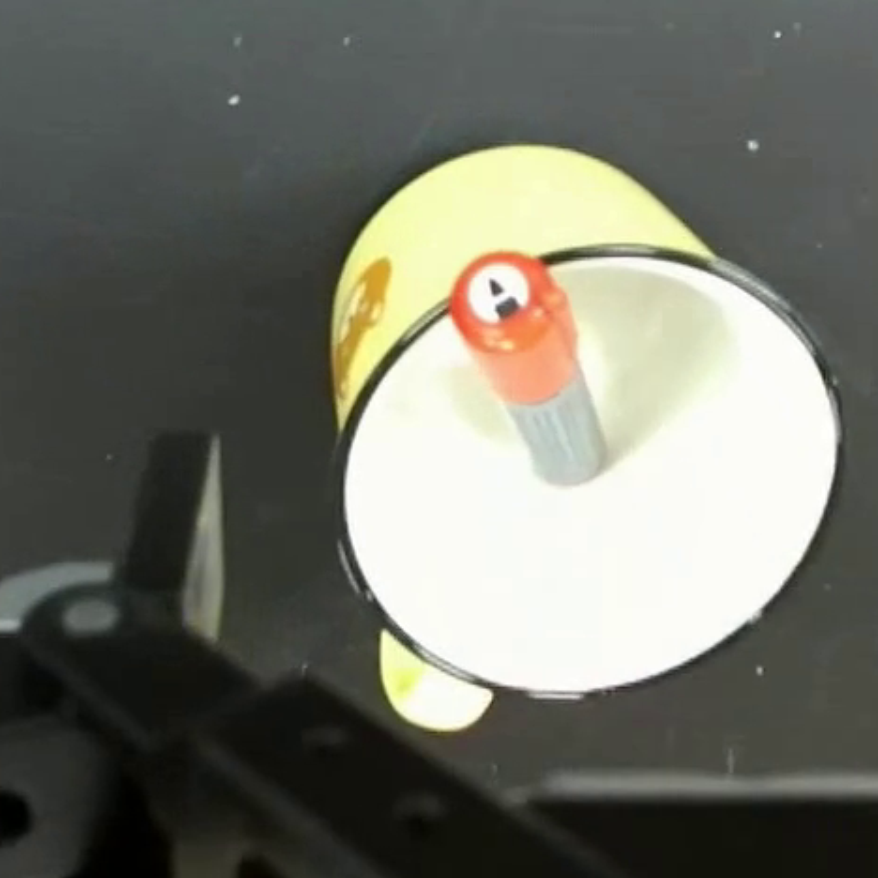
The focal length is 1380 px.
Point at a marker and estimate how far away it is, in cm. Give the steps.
Location: (522, 348)
Opposite edges: (493, 391), (578, 344)
Apparent size = √((578 − 493)² + (391 − 344)²) = 97 px
True size ≈ 1.7 cm
Distance from the camera = focal length × true size / apparent size = 1380 × 1.7 / 97 = 24.2 cm
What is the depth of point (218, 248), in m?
0.329
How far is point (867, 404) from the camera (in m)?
0.359
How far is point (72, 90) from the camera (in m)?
0.311
